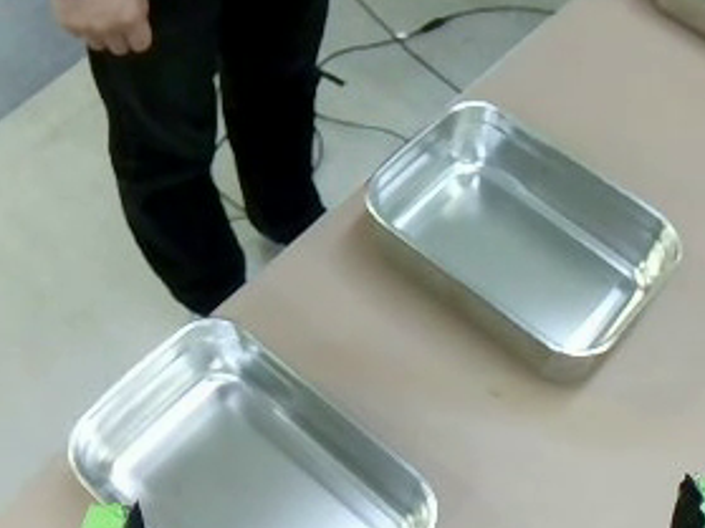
Q1. From where the camera is, is the point at (241, 456) the more distant one compared to the point at (223, 84)?
A1. No.

Q2. Give the depth of the point at (132, 405) relative to the camera.
A2. About 0.507 m.

Q3. Is the point at (660, 461) further back in the scene than the point at (193, 243)?
A3. No.

